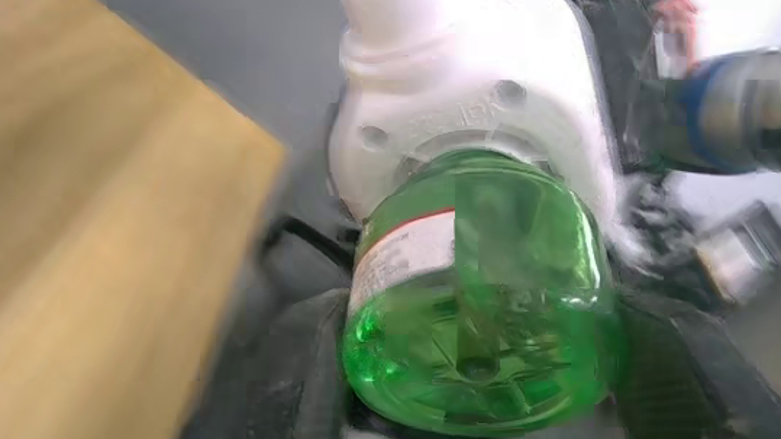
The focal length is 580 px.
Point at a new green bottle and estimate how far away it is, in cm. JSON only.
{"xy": [484, 331], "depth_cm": 8.2}
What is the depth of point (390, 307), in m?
0.081
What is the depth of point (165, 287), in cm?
35.8
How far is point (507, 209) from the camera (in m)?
0.086
